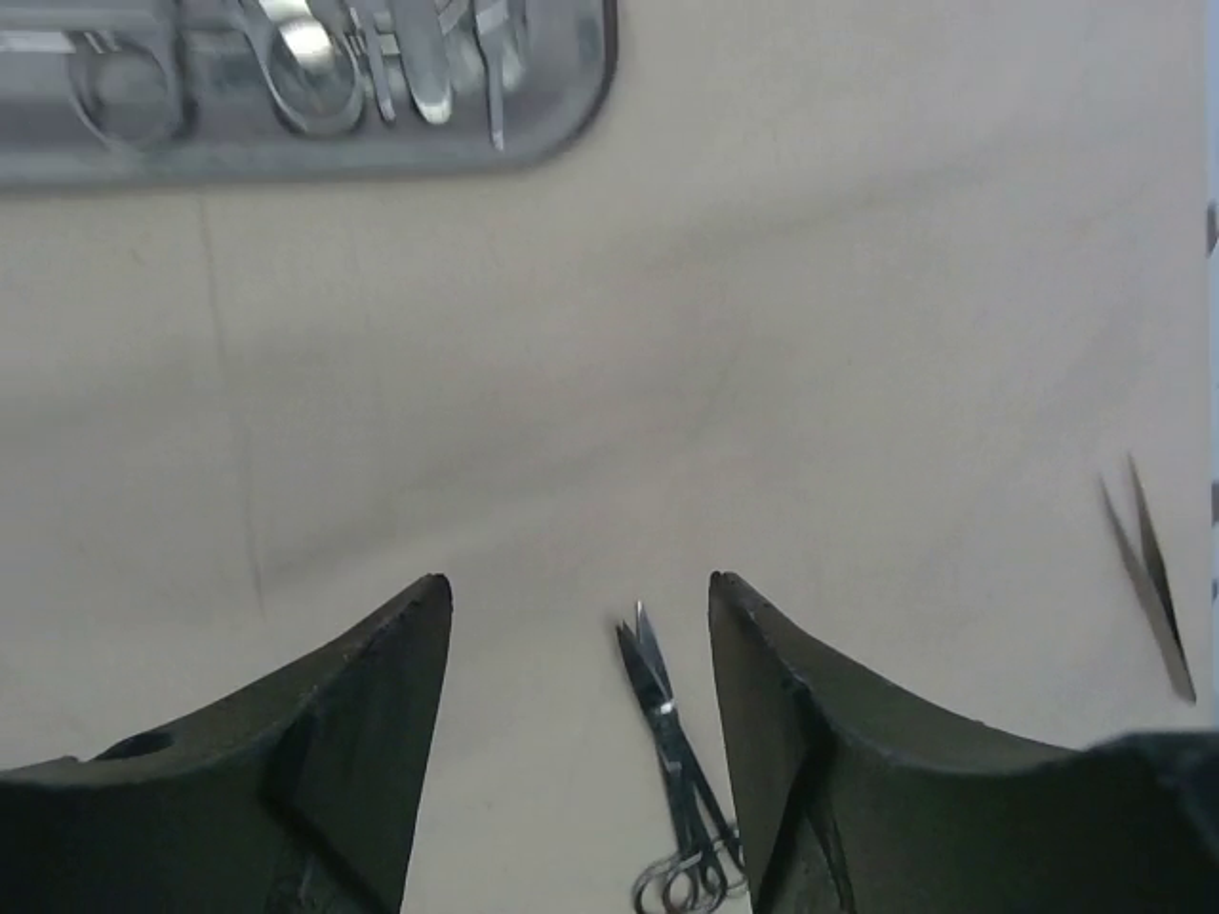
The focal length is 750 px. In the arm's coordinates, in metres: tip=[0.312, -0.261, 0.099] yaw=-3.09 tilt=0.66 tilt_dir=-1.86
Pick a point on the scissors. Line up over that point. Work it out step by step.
Scissors: at (692, 884)
Spot straight below the gripper: (521, 483)
Gap right in the image: about 0.062 m
Gap up in the image: about -0.163 m
Image right, in the arm's axes = (cos(yaw), sin(yaw)) = (cos(-3.09), sin(-3.09)) = (-0.999, -0.052)
Image up, in the arm's axes = (-sin(yaw), cos(yaw)) = (0.052, -0.999)
Move = gap right * image right + gap up * image up = 0.062 * (-0.999, -0.052) + (-0.163) * (0.052, -0.999) = (-0.070, 0.160) m
Target = tip + move = (0.312, -0.261) + (-0.070, 0.160) = (0.242, -0.101) m
Length of the move = sqrt((-0.070)^2 + 0.160^2) = 0.175 m
Already lined up (within 0.02 m)? 0.175 >= 0.02, so no
